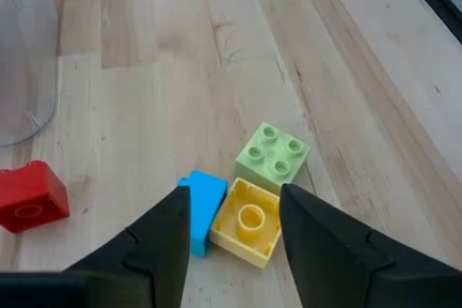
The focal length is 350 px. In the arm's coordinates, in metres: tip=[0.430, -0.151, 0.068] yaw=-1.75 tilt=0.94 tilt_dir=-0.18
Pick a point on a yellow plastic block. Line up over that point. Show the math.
Yellow plastic block: at (247, 226)
Going straight down, the gripper lands at: (226, 264)
Gap right in the picture ≈ 0.010 m
Gap up in the picture ≈ 0.015 m
Picture right, in the arm's axes = (cos(yaw), sin(yaw)) = (cos(-1.75), sin(-1.75)) = (-0.178, -0.984)
Picture up, in the arm's axes = (-sin(yaw), cos(yaw)) = (0.984, -0.178)
Move = gap right · picture right + gap up · picture up = 0.010 · (-0.178, -0.984) + 0.015 · (0.984, -0.178) = (0.013, -0.013) m
New position = tip + move = (0.430, -0.151) + (0.013, -0.013) = (0.443, -0.164) m
Length of the move = √(0.013² + (-0.013)²) = 0.018 m
Lined up already (within 0.02 m)? 0.018 < 0.02, so yes
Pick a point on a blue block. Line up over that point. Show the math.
Blue block: at (206, 186)
Going straight down, the gripper lands at: (226, 264)
Gap right in the picture ≈ -0.010 m
Gap up in the picture ≈ 0.030 m
Picture right, in the arm's axes = (cos(yaw), sin(yaw)) = (cos(-1.75), sin(-1.75)) = (-0.178, -0.984)
Picture up, in the arm's axes = (-sin(yaw), cos(yaw)) = (0.984, -0.178)
Move = gap right · picture right + gap up · picture up = -0.010 · (-0.178, -0.984) + 0.030 · (0.984, -0.178) = (0.031, 0.005) m
New position = tip + move = (0.430, -0.151) + (0.031, 0.005) = (0.461, -0.146) m
Length of the move = √(0.031² + 0.005²) = 0.031 m
Lined up already (within 0.02 m)? 0.031 ≥ 0.02, so no
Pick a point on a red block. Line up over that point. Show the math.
Red block: at (24, 191)
Going straight down, the gripper lands at: (226, 264)
Gap right in the picture ≈ -0.099 m
Gap up in the picture ≈ 0.027 m
Picture right, in the arm's axes = (cos(yaw), sin(yaw)) = (cos(-1.75), sin(-1.75)) = (-0.178, -0.984)
Picture up, in the arm's axes = (-sin(yaw), cos(yaw)) = (0.984, -0.178)
Move = gap right · picture right + gap up · picture up = -0.099 · (-0.178, -0.984) + 0.027 · (0.984, -0.178) = (0.044, 0.093) m
New position = tip + move = (0.430, -0.151) + (0.044, 0.093) = (0.474, -0.058) m
Length of the move = √(0.044² + 0.093²) = 0.103 m
Lined up already (within 0.02 m)? 0.103 ≥ 0.02, so no
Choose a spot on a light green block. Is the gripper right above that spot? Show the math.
Light green block: at (270, 160)
Going straight down, the gripper lands at: (226, 264)
Gap right in the picture ≈ 0.024 m
Gap up in the picture ≈ 0.050 m
Picture right, in the arm's axes = (cos(yaw), sin(yaw)) = (cos(-1.75), sin(-1.75)) = (-0.178, -0.984)
Picture up, in the arm's axes = (-sin(yaw), cos(yaw)) = (0.984, -0.178)
Move = gap right · picture right + gap up · picture up = 0.024 · (-0.178, -0.984) + 0.050 · (0.984, -0.178) = (0.045, -0.033) m
New position = tip + move = (0.430, -0.151) + (0.045, -0.033) = (0.475, -0.184) m
Length of the move = √(0.045² + (-0.033)²) = 0.056 m
Lined up (within 0.02 m)? 0.056 ≥ 0.02, so no
